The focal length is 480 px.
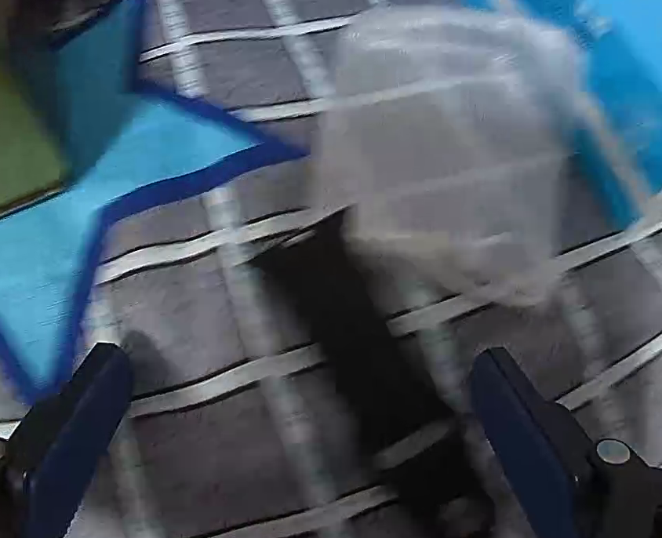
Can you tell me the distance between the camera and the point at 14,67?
0.087 m

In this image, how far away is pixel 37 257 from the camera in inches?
4.80

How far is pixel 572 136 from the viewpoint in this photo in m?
0.152

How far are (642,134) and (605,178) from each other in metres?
0.026

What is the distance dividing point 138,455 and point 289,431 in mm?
37

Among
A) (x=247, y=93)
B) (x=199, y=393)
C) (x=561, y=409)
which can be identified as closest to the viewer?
(x=561, y=409)

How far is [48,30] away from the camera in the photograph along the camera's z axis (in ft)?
0.470

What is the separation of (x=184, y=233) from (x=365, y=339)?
57 millimetres

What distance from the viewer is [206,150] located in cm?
14.1

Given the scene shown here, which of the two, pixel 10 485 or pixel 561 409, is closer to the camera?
pixel 10 485

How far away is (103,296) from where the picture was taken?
0.393 ft

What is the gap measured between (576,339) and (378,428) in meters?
0.064

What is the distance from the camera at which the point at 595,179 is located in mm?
148

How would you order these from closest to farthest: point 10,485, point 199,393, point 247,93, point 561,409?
point 10,485
point 561,409
point 199,393
point 247,93

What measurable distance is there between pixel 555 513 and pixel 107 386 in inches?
3.61

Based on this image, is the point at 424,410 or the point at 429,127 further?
the point at 429,127

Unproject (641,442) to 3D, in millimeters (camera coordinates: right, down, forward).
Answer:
(96, 56, 120)

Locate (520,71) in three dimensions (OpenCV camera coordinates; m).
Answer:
(0.067, -0.067, 0.149)

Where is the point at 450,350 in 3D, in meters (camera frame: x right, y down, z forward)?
(0.031, 0.022, 0.123)

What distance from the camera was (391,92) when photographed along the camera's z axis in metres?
0.160

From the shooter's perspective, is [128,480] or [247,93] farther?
[247,93]

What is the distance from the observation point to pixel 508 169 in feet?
0.497

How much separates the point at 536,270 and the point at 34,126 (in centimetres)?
14.7
